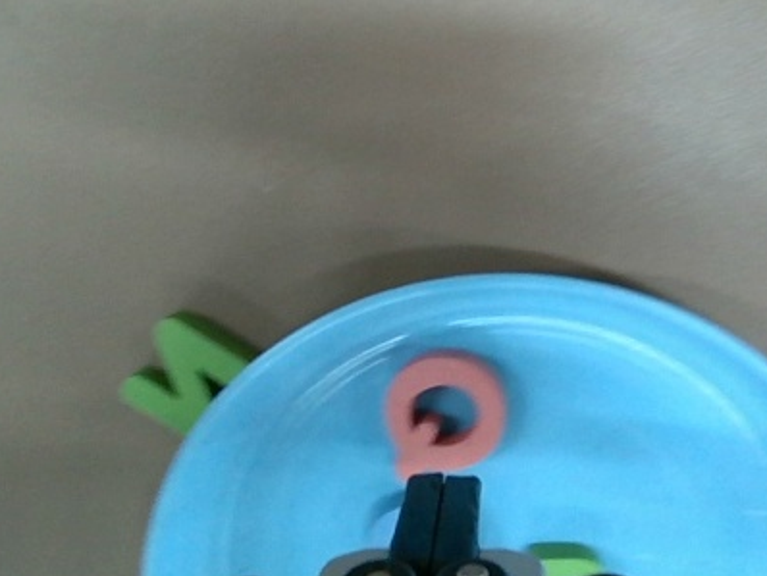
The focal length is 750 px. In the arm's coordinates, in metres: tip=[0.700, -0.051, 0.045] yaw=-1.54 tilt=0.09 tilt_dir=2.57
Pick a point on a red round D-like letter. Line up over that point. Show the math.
Red round D-like letter: pixel (442, 409)
Going straight down, the gripper lands at: (458, 437)
Gap right in the image ≈ -0.005 m
Gap up in the image ≈ 0.007 m
Image right, in the arm's axes = (cos(yaw), sin(yaw)) = (cos(-1.54), sin(-1.54)) = (0.031, -1.000)
Image up, in the arm's axes = (-sin(yaw), cos(yaw)) = (1.000, 0.031)
Move = gap right · image right + gap up · image up = -0.005 · (0.031, -1.000) + 0.007 · (1.000, 0.031) = (0.007, 0.005) m
New position = tip + move = (0.700, -0.051) + (0.007, 0.005) = (0.707, -0.046) m
Length of the move = √(0.007² + 0.005²) = 0.009 m
Lined up to begin with (within 0.02 m)? 0.009 < 0.02, so yes
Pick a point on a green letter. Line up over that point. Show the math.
Green letter: pixel (565, 563)
Going straight down, the gripper lands at: (458, 437)
Gap right in the image ≈ 0.030 m
Gap up in the image ≈ -0.037 m
Image right, in the arm's axes = (cos(yaw), sin(yaw)) = (cos(-1.54), sin(-1.54)) = (0.031, -1.000)
Image up, in the arm's axes = (-sin(yaw), cos(yaw)) = (1.000, 0.031)
Move = gap right · image right + gap up · image up = 0.030 · (0.031, -1.000) + (-0.037) · (1.000, 0.031) = (-0.036, -0.031) m
New position = tip + move = (0.700, -0.051) + (-0.036, -0.031) = (0.664, -0.082) m
Length of the move = √((-0.036)² + (-0.031)²) = 0.048 m
Lined up to begin with (within 0.02 m)? 0.048 ≥ 0.02, so no
